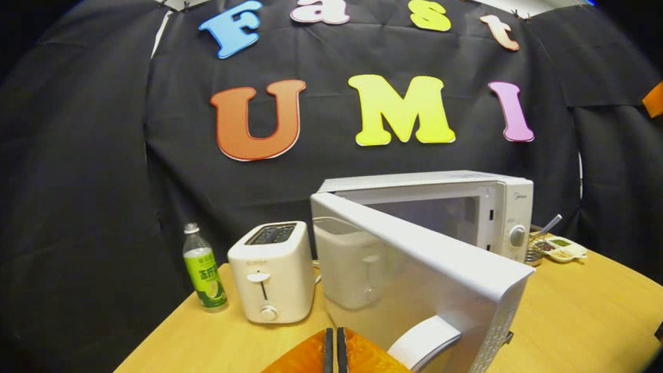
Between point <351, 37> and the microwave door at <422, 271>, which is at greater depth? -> point <351, 37>
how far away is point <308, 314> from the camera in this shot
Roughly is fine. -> 397 mm
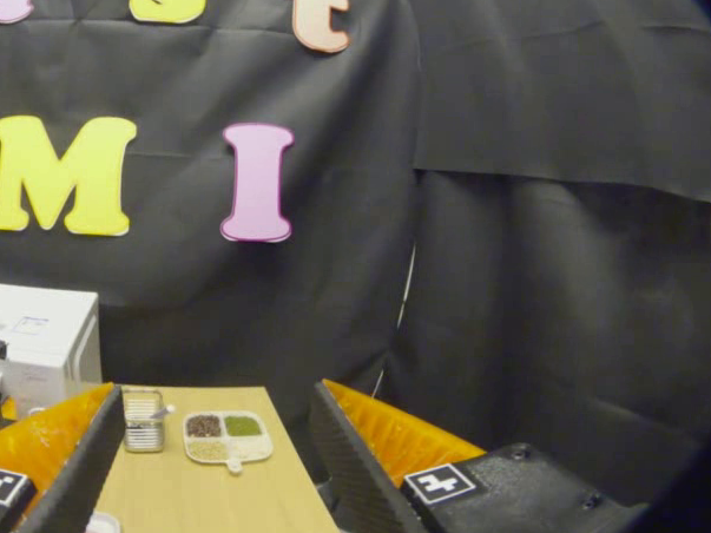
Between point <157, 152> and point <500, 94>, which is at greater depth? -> point <500, 94>
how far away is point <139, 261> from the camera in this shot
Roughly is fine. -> 767 mm
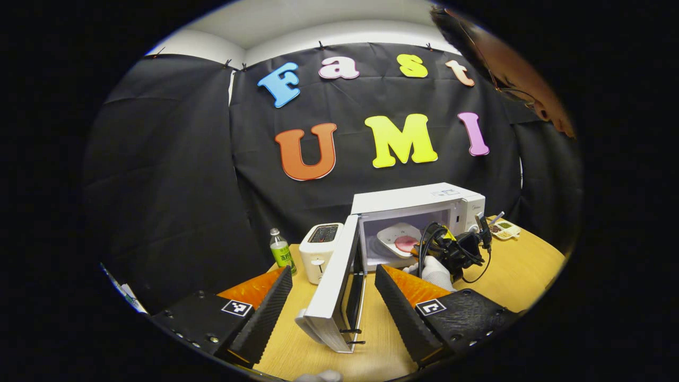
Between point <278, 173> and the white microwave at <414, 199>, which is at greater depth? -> point <278, 173>
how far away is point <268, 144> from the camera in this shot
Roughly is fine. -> 766 mm
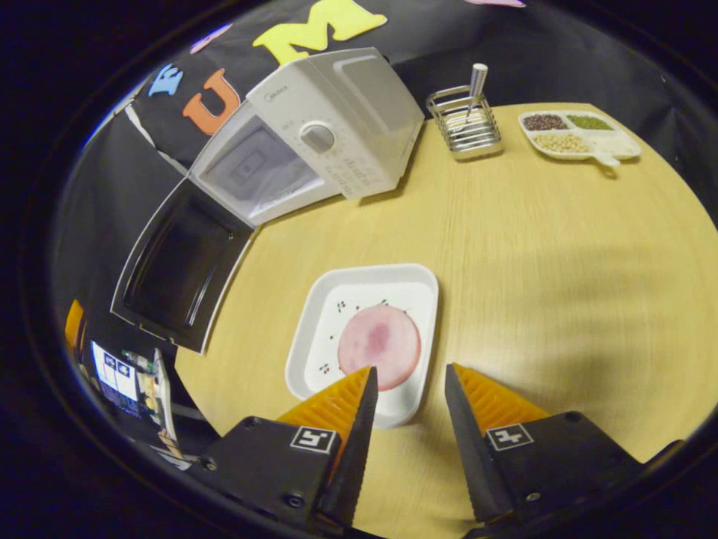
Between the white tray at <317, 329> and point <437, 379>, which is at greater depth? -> the white tray at <317, 329>
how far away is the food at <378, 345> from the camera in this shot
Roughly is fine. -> 171 mm
